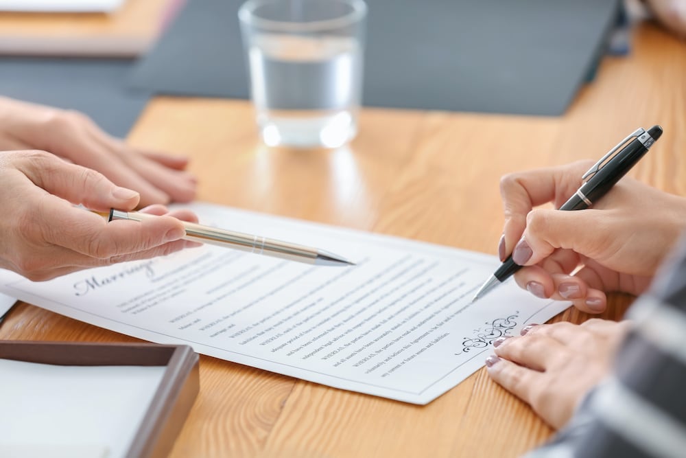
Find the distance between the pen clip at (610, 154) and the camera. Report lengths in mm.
Estimated at 624 millimetres.

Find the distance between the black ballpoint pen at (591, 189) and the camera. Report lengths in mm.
Estimated at 623 millimetres.

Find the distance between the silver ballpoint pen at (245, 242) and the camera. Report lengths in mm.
Estimated at 630 millimetres.

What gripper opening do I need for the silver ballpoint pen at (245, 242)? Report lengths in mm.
About 9 millimetres, judging by the image.

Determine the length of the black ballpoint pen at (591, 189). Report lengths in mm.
Roughly 130 millimetres at its longest.

